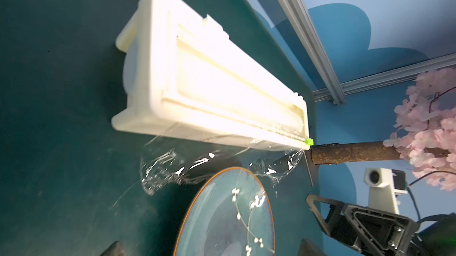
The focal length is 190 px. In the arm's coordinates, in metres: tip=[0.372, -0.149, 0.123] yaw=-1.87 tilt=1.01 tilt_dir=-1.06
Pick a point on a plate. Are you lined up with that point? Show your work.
Plate: pixel (223, 230)
Going straight down, the gripper lands at: (121, 206)
Gap right in the picture ≈ 0.135 m
Gap up in the picture ≈ -0.045 m
Picture right, in the arm's axes = (cos(yaw), sin(yaw)) = (cos(-1.87), sin(-1.87)) = (-0.295, -0.956)
Picture up, in the arm's axes = (-sin(yaw), cos(yaw)) = (0.956, -0.295)
Move = gap right · picture right + gap up · picture up = 0.135 · (-0.295, -0.956) + (-0.045) · (0.956, -0.295) = (-0.083, -0.116) m
Target = tip + move = (0.372, -0.149) + (-0.083, -0.116) = (0.289, -0.265) m
Length of the move = √((-0.083)² + (-0.116)²) = 0.143 m
Lined up (within 0.02 m)? 0.143 ≥ 0.02, so no
